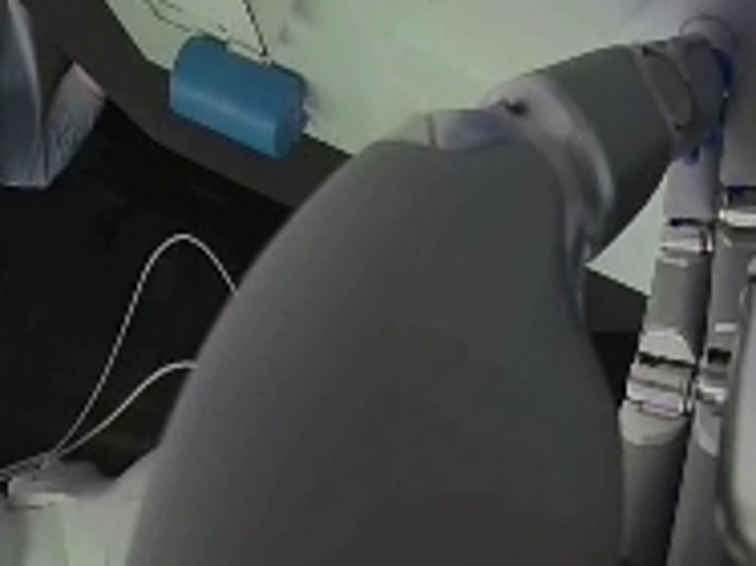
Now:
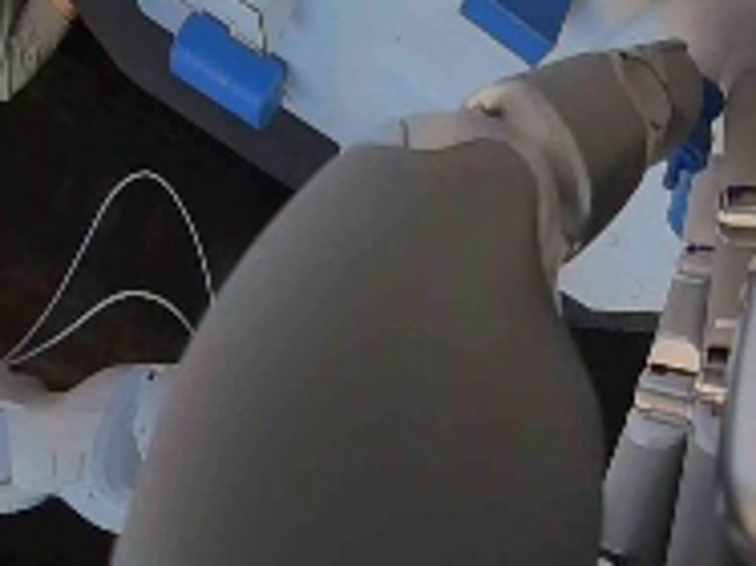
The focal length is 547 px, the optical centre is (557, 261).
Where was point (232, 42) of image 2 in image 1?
[233, 59]
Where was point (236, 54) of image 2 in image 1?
[240, 73]
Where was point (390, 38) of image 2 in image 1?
[414, 0]
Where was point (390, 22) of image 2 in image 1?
out of view
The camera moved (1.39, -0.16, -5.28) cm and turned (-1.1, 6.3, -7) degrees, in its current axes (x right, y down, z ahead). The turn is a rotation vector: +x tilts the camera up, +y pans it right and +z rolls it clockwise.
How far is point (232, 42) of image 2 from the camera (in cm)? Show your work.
In image 1: (233, 59)
Lens distortion: too large to triangulate
Estimated depth: about 24.9 cm
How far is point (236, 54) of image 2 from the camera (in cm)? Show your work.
In image 1: (240, 73)
Lens distortion: too large to triangulate
Estimated depth: about 25.0 cm
